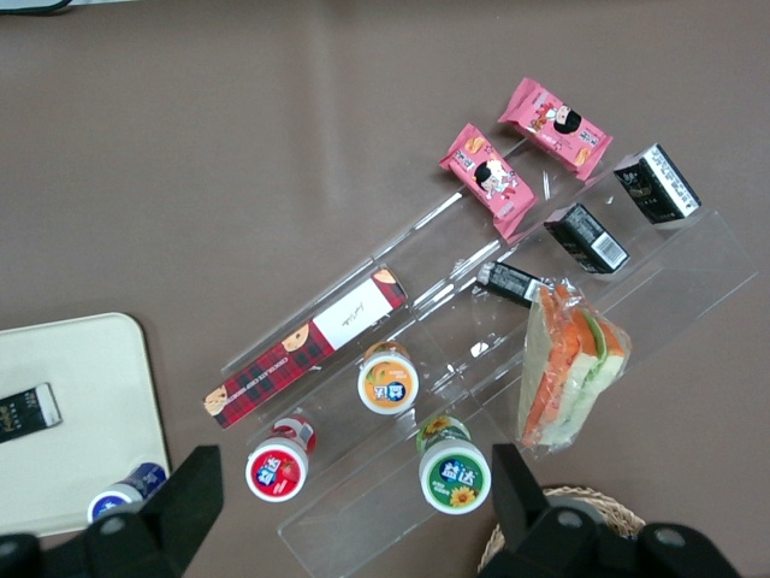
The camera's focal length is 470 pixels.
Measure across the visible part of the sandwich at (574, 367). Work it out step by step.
Actual size ≈ 13.6 cm
Edges: (563, 447), (584, 300)
Size in pixels = sqrt((584 - 563)^2 + (447 - 300)^2) = 148 px
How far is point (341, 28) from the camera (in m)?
0.567
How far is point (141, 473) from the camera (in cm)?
56.2
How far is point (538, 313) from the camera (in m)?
0.402
